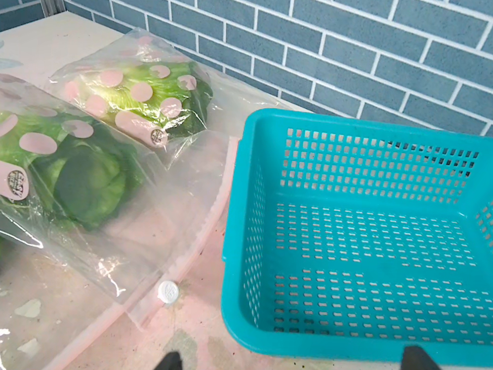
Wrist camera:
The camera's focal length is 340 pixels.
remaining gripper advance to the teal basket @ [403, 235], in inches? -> 11.8 inches from the fingertips.
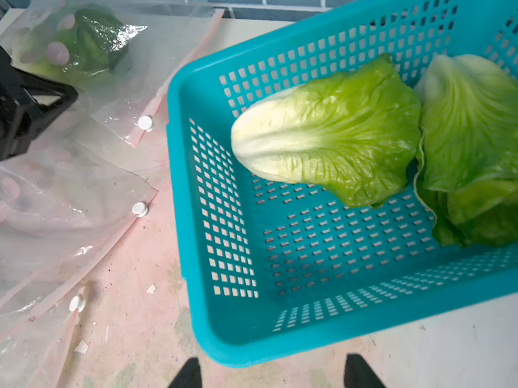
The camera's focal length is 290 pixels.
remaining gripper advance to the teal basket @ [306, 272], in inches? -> 6.7 inches from the fingertips.
